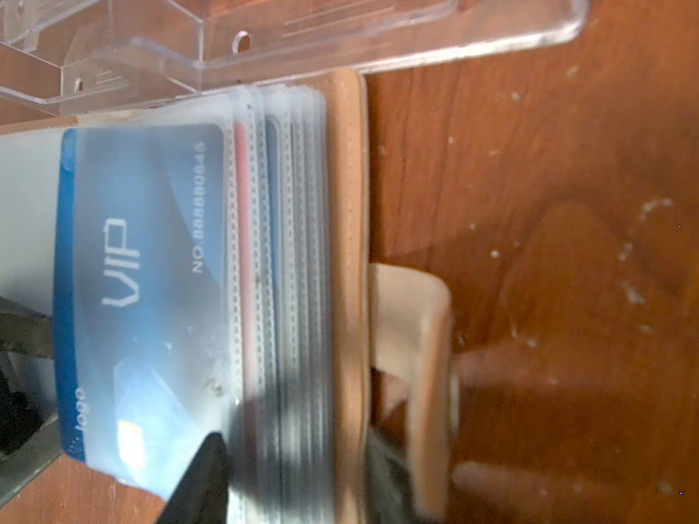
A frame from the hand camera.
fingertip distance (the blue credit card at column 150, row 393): 0.037 metres.
